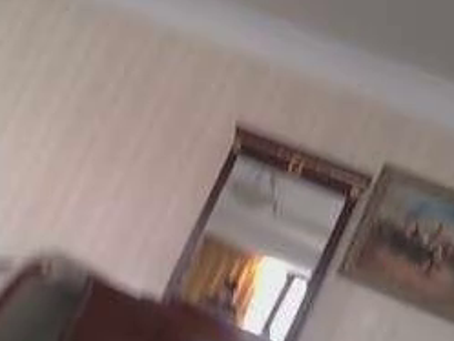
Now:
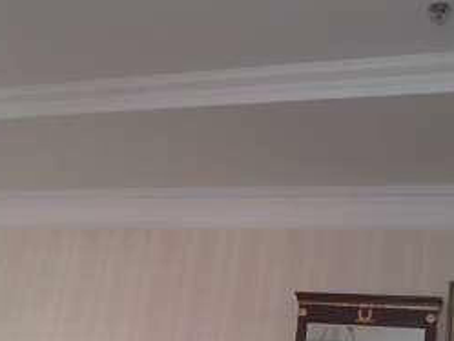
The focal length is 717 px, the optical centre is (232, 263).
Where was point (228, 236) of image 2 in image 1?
[188, 46]
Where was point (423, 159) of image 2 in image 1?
[406, 35]
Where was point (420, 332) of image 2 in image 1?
[338, 203]
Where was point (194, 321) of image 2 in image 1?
[127, 120]
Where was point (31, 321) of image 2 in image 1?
out of view
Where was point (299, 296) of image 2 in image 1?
[239, 130]
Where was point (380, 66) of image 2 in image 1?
out of view
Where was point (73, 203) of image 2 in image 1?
out of view
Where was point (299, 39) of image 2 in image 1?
out of view
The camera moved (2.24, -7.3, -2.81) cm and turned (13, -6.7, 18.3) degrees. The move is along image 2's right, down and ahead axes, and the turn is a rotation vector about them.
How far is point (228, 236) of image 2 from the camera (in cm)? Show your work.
Same point in image 1: (188, 46)
Lens distortion: small
Without the rotation = (188, 46) rotated by (-13, 6.7, -18.3) degrees = (233, 223)
Parallax in y = 223 − 236 = -13 px
Pixels from centre = 223 − 263 = -40 px
Depth = (focal length × move down − pixels from centre × move ahead) ÷ parallax = (717 × (-7.3) − (-40) × (-2.81)) ÷ (-13) = (-5234.1 − 112.4) ÷ (-13) = -5346.5 ÷ (-13) = 411.3 cm
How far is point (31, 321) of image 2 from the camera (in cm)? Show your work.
Same point in image 1: out of view, so can't triangulate
Estimated depth ≈ 434.7 cm
